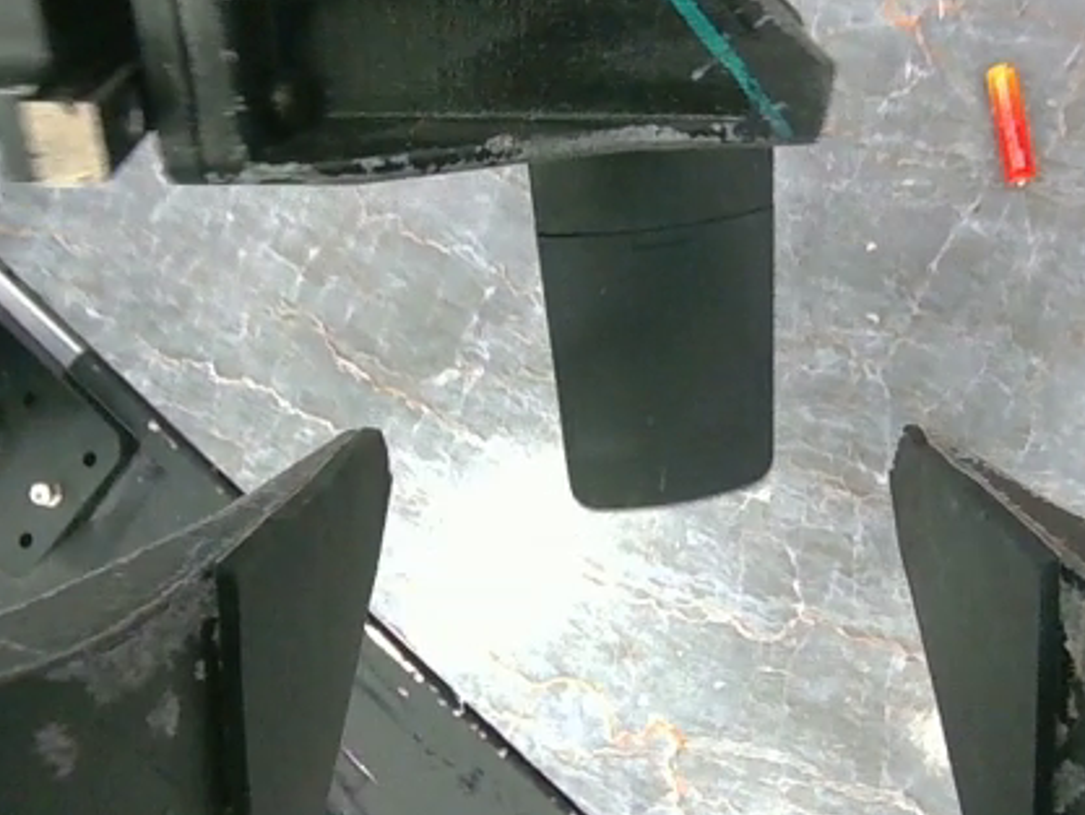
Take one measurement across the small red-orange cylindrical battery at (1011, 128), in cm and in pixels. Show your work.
Actual size ≈ 4.4 cm
Endpoints: (1000, 63), (1022, 184)
Apparent size = √((1022 - 1000)² + (184 - 63)²) = 123 px
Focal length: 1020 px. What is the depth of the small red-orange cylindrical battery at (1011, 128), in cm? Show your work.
Depth = focal length · actual size / apparent size = 1020 · 4.4 / 123 = 36.5 cm
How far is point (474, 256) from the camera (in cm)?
39.5
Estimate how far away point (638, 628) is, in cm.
35.6
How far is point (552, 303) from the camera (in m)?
0.163
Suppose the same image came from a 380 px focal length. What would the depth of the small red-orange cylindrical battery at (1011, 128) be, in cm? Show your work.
Depth = focal length · actual size / apparent size = 380 · 4.4 / 123 = 13.6 cm
